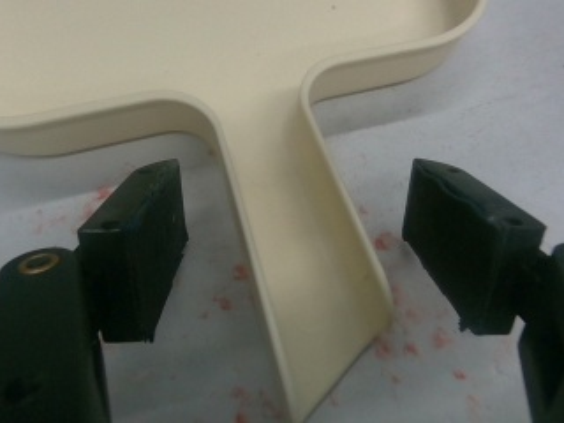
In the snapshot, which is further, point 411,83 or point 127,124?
point 411,83

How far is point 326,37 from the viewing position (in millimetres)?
139

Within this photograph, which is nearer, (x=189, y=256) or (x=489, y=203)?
(x=489, y=203)

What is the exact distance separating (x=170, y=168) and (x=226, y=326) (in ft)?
0.14

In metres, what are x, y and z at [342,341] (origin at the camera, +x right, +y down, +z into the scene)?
(0.016, 0.033, 0.099)

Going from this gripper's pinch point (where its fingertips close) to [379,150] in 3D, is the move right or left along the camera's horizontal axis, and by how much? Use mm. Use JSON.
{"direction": "right", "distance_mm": 28}

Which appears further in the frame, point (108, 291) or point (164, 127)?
point (164, 127)

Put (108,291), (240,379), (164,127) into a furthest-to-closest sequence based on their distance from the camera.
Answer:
(164,127) → (240,379) → (108,291)

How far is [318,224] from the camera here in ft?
0.36

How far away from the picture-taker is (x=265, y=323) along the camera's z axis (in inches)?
3.85

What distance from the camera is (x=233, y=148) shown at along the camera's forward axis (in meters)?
0.12

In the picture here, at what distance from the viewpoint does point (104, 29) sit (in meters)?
0.14

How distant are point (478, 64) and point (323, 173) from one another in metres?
0.08

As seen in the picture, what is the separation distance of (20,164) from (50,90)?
1.10 inches

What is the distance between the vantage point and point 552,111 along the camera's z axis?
0.13m

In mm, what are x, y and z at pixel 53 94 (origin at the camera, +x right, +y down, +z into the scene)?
(-74, -38, 123)

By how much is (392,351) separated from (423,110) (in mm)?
79

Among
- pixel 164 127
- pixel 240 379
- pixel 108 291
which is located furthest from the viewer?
pixel 164 127

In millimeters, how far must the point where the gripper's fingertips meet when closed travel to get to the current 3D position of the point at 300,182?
9

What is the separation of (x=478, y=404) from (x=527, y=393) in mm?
34

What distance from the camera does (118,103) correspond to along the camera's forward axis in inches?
3.99

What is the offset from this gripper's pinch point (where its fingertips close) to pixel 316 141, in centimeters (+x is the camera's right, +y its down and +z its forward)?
(0.7, -1.6, 0.6)

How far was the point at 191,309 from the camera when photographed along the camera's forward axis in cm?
10.0

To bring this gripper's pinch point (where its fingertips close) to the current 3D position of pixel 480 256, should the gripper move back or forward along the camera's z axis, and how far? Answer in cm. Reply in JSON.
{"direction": "back", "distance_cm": 3.4}

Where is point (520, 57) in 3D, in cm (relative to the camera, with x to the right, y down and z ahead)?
(8.8, -5.7, 14.2)

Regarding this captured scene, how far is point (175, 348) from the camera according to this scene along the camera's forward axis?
9.6 cm

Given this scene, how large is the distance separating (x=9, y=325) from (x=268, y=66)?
4.26 inches
